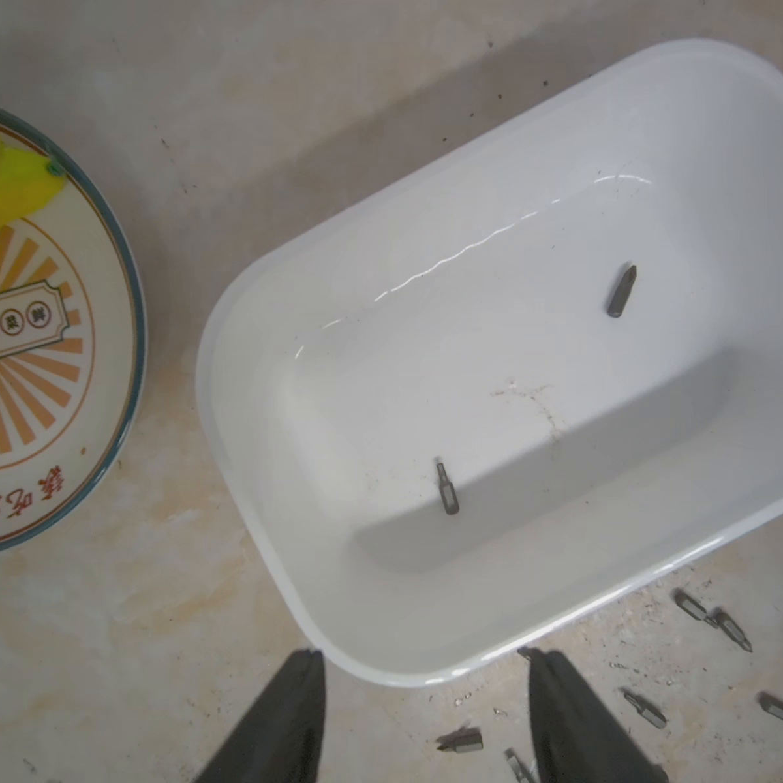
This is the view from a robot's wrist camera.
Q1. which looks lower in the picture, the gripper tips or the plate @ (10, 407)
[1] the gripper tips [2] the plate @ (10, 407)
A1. 1

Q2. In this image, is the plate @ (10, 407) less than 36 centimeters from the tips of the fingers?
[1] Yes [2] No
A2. 1

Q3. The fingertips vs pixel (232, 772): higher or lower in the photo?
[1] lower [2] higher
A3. 2

